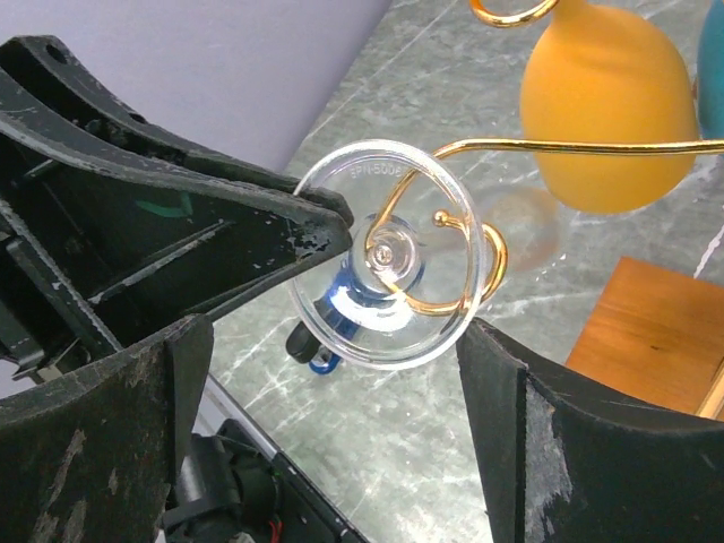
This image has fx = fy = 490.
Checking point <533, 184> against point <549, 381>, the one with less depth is point <549, 381>.
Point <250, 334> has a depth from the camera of 62.1 centimetres.
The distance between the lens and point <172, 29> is 53.1 centimetres.
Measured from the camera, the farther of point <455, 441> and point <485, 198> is point <485, 198>.
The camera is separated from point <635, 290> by 40.2 centimetres.
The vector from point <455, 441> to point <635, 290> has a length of 20.2 centimetres.
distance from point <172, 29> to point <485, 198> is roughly 38.9 centimetres
